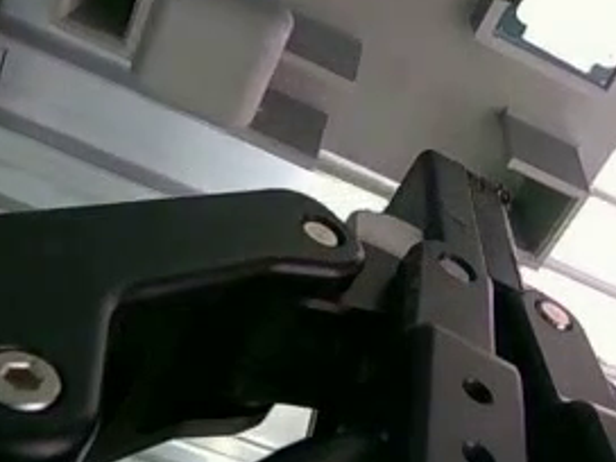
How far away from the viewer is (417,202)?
15.1 cm

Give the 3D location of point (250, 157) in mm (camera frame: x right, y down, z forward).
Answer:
(-23, -30, 375)

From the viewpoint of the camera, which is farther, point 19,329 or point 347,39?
point 347,39

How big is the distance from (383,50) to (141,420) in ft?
0.838

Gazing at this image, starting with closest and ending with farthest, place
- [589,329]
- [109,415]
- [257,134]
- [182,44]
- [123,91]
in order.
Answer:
[109,415]
[182,44]
[257,134]
[123,91]
[589,329]

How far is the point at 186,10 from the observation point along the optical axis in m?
0.194

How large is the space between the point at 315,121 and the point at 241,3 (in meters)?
0.151

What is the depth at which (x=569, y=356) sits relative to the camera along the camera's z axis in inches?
4.61

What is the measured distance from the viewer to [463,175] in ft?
0.532

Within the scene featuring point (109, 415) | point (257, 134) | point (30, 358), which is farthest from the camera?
point (257, 134)

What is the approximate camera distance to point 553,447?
0.102m

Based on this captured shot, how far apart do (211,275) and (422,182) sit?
0.067 m

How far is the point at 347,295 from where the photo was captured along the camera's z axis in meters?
0.114

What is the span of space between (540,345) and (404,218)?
0.042 metres

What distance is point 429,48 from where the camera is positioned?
33.5 centimetres

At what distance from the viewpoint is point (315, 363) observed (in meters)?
0.113

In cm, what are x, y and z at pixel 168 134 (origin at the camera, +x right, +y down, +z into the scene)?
(-5.6, -3.9, 37.4)

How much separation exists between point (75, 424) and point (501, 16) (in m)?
0.272

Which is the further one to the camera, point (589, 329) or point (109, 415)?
point (589, 329)

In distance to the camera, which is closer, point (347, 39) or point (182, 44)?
point (182, 44)

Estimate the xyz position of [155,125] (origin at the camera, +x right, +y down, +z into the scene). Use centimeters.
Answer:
(-6.1, -4.3, 37.3)

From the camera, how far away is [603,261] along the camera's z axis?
1.249 ft
